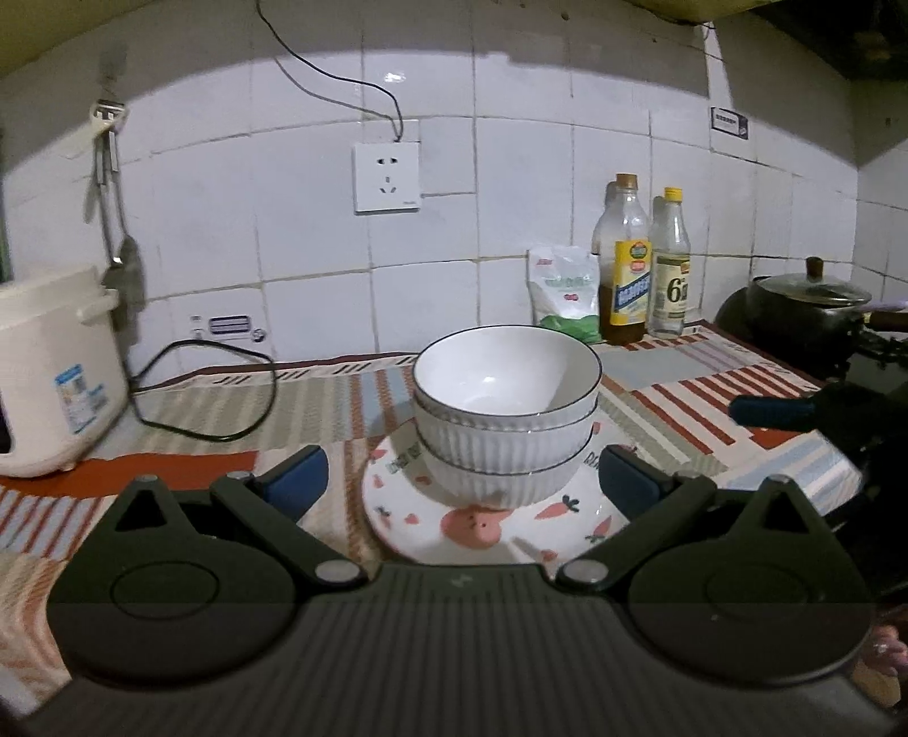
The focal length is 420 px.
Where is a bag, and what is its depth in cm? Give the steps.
Position in the image: (564, 295)
Edge pixels: (530, 298), (597, 293)
Span in pixels = √((597 - 530)² + (298 - 293)²) = 67 px
Actual span ≈ 10.2 cm
Depth = focal length · actual span / span in pixels = 420 · 10.2 / 67 = 63.9 cm
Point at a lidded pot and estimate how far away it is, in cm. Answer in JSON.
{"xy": [805, 306], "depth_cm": 51.7}
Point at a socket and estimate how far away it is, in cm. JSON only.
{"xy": [387, 177], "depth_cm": 51.9}
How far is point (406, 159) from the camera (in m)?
0.516
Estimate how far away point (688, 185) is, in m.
0.633
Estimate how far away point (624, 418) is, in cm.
42.7
